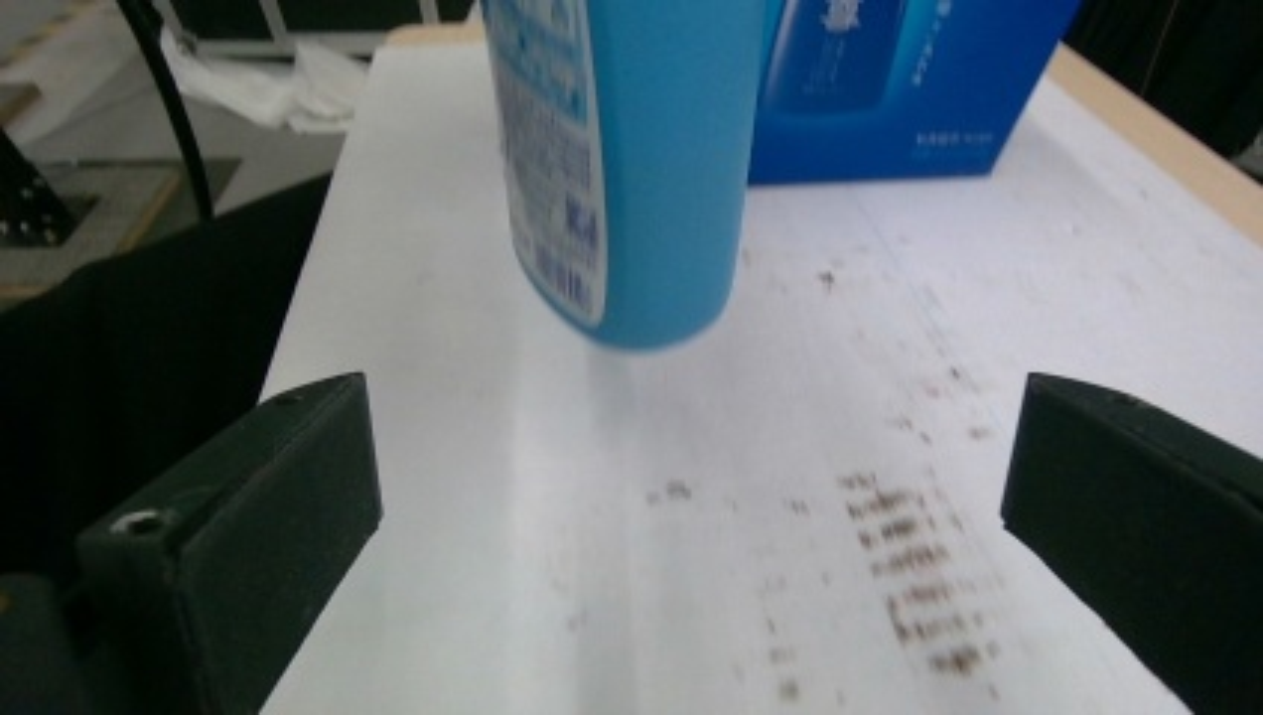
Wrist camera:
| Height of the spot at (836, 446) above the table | 0.000 meters. |
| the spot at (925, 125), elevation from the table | 0.036 meters. |
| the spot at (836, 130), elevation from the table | 0.035 meters. |
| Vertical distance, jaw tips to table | 0.122 meters. |
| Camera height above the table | 0.209 meters. |
